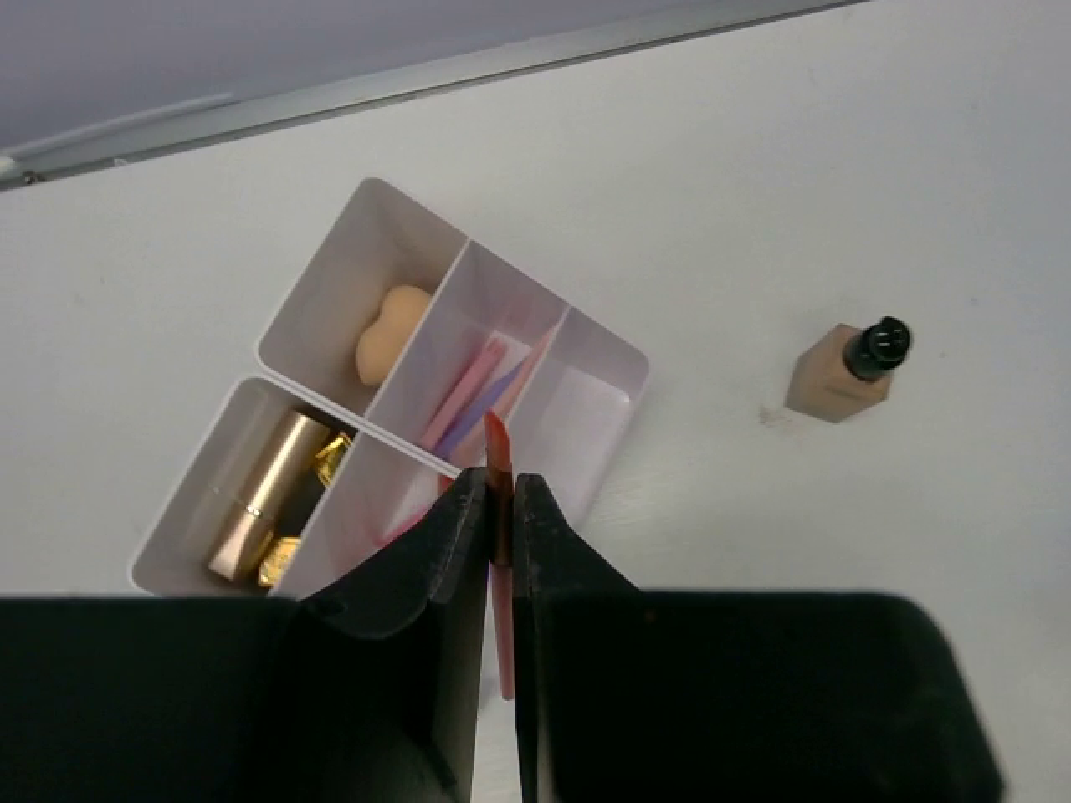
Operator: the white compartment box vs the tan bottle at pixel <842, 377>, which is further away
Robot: The white compartment box
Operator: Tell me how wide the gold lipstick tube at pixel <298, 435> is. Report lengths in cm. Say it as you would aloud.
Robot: Two centimetres
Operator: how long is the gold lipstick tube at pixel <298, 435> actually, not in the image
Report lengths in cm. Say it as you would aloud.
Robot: Eight centimetres
